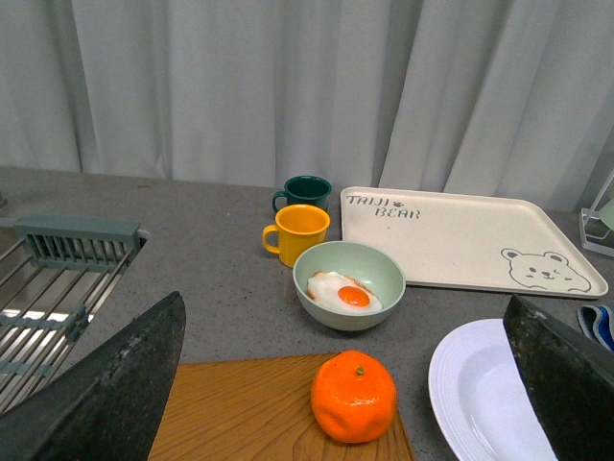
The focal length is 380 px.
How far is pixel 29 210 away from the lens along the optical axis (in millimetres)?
664

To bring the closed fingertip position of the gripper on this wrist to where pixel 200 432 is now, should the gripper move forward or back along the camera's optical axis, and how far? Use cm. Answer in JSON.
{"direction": "forward", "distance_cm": 23.5}

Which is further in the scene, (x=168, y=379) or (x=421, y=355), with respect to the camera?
(x=421, y=355)

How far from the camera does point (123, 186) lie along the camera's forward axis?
0.75 meters

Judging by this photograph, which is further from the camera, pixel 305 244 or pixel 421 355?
pixel 305 244

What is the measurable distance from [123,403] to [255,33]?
647mm

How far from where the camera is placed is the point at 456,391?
14.54 inches

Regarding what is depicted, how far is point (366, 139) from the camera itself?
0.69m

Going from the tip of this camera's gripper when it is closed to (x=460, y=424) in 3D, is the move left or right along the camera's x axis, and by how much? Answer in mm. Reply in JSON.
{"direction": "right", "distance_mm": 127}

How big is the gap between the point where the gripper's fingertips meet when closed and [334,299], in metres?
0.37

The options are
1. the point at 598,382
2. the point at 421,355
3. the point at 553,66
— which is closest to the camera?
the point at 598,382

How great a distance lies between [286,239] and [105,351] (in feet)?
1.50

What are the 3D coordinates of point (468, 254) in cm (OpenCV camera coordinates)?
(25.8, 2.8, 60.8)

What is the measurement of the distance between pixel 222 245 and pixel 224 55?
318 mm

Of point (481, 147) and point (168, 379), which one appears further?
point (481, 147)

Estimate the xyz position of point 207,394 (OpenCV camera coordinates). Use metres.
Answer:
(-0.095, 0.152, 0.368)

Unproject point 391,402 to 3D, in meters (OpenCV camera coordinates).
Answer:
(0.072, 0.141, 0.323)

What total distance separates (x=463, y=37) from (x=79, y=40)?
0.62m

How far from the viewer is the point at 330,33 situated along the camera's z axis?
23.98 inches

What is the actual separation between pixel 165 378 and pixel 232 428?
0.29m

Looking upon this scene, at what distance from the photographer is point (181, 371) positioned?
15.27 inches

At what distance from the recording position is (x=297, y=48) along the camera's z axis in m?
0.63

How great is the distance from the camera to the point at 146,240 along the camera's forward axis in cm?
62.4

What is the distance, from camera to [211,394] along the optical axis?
36.8 centimetres

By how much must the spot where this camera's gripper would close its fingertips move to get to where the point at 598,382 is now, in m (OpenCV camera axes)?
(0.044, 0.009, -0.031)

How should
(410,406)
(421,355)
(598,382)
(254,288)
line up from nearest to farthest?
1. (598,382)
2. (410,406)
3. (421,355)
4. (254,288)

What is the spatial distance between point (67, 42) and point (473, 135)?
726 millimetres
